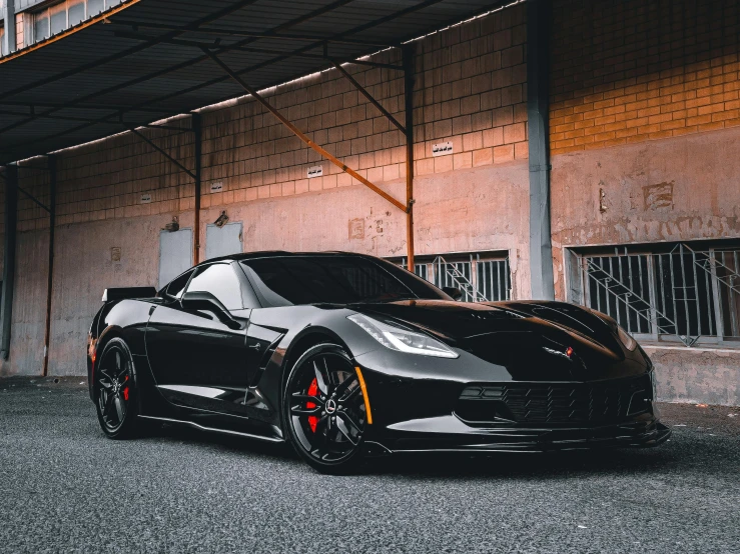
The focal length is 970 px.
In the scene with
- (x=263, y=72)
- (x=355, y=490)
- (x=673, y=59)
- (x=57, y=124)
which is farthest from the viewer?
(x=57, y=124)

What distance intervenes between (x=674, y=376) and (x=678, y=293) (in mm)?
918

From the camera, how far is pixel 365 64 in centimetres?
1278

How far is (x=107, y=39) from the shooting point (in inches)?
470

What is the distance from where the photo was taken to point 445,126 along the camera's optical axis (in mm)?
12734

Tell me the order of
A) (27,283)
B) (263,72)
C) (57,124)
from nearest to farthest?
(263,72), (57,124), (27,283)

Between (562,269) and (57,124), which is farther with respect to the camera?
(57,124)

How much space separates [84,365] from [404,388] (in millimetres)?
15947

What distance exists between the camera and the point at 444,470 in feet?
17.5

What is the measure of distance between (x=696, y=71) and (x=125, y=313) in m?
6.25

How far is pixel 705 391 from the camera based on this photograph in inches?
379

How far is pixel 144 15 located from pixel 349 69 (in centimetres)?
384

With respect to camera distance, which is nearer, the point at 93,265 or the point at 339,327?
the point at 339,327

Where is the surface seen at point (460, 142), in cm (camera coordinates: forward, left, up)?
(1253, -117, 175)

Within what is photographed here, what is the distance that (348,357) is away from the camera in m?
5.12

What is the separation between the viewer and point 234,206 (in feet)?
54.4

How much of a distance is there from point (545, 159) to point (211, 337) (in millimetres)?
6189

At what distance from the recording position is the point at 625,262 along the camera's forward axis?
35.2ft

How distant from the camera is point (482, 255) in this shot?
12.4 m

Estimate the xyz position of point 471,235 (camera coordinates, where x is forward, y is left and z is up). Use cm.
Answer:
(1238, -129, 53)

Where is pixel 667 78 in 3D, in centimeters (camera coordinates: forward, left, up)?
(1016, -312, 209)

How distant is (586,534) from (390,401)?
1.44 metres

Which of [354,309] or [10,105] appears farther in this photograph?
[10,105]
